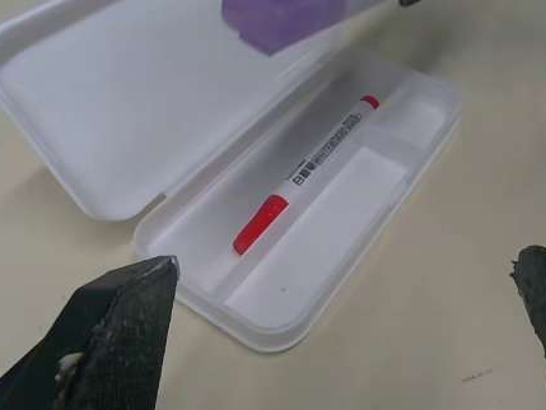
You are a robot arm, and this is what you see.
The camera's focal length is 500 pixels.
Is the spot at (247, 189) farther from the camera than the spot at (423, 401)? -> yes
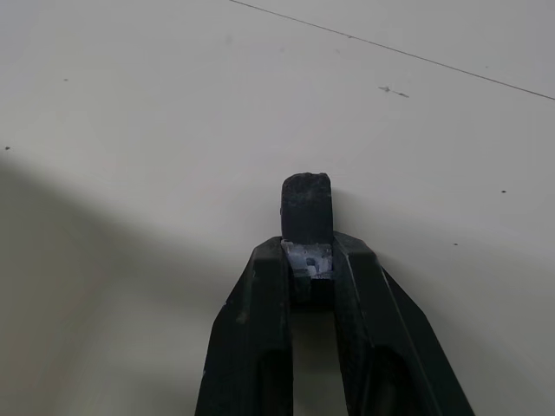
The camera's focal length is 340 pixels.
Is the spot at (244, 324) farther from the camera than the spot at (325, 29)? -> no
